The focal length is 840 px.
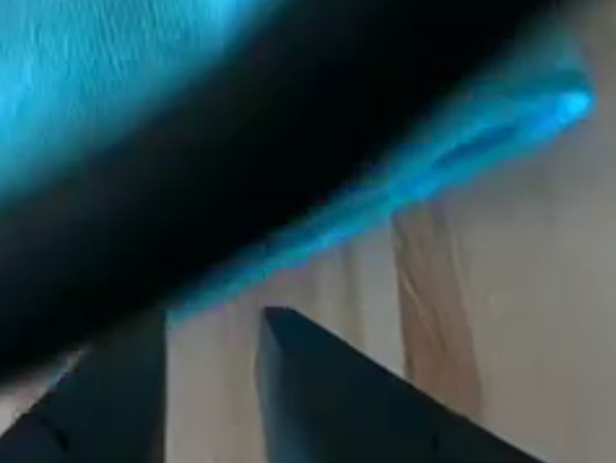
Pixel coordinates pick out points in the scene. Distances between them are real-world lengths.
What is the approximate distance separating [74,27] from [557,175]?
112 millimetres

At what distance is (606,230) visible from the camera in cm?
17.3

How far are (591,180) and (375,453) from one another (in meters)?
0.118

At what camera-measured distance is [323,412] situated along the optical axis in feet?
0.263

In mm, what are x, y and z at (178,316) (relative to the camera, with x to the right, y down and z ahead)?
(-32, 20, 203)

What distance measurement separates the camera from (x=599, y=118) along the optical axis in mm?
176

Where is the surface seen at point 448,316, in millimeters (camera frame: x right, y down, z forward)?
(28, 17, 181)

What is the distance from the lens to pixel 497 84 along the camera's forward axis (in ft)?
0.532

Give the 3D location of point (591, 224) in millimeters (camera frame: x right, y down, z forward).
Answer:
(53, -1, 174)

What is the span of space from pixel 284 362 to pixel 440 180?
94mm

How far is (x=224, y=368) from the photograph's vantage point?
19.8cm

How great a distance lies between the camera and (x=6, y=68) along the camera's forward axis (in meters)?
0.199

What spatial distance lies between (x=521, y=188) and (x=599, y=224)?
0.016m

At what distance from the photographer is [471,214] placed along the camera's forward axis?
0.598 ft

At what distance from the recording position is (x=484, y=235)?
0.181 meters

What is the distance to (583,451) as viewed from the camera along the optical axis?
0.559 ft

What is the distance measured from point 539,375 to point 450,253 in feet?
0.095
